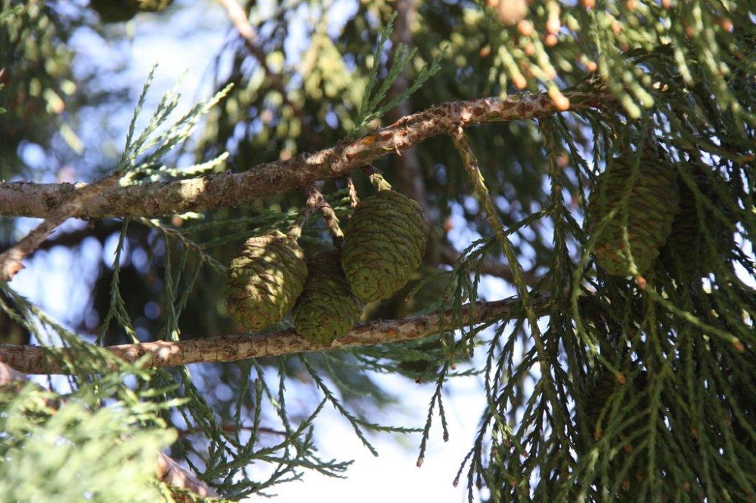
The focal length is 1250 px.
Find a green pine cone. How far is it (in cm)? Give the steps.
Location: (638, 211)
Edge pixels: (615, 275), (649, 158)
Size in pixels = √((649 - 615)² + (275 - 158)²) = 122 px
Actual size ≈ 6.0 cm
Depth = focal length · actual size / size in pixels = 1250 · 6.0 / 122 = 61.5 cm
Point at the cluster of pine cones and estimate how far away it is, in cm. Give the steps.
Location: (329, 273)
Edge pixels: (229, 312), (427, 229)
Size in pixels = √((427 - 229)² + (312 - 229)²) = 215 px
Actual size ≈ 11.1 cm
Depth = focal length · actual size / size in pixels = 1250 · 11.1 / 215 = 64.5 cm
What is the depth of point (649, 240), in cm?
61.3
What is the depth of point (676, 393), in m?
0.612
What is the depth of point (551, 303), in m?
0.668
